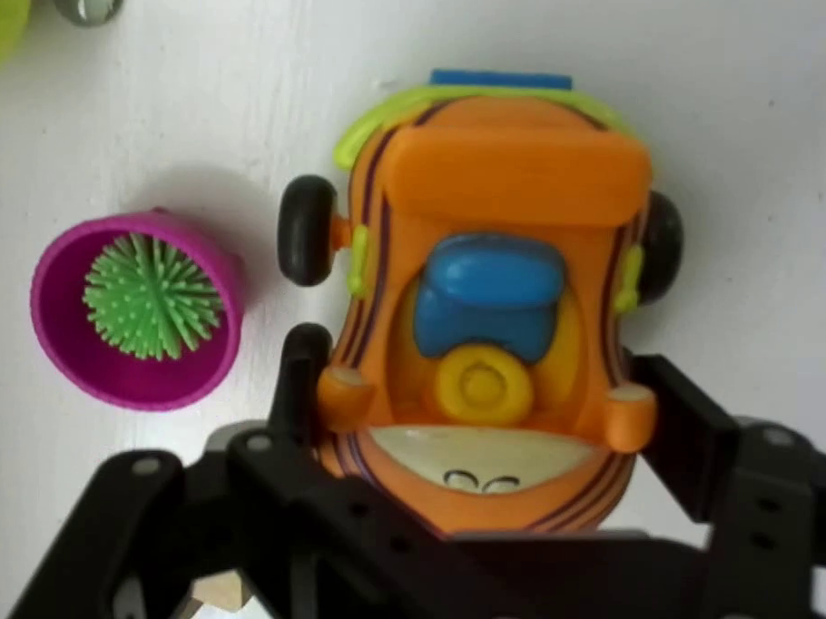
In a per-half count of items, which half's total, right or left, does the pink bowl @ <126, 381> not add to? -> Right
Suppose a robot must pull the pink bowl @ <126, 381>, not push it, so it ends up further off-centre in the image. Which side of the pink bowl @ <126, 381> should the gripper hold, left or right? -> Left
